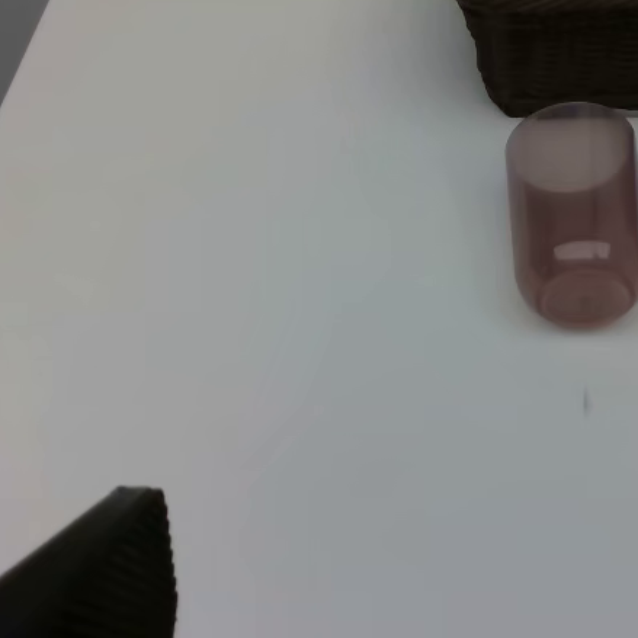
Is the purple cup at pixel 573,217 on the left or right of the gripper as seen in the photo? Right
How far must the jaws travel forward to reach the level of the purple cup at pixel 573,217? 27.6 centimetres
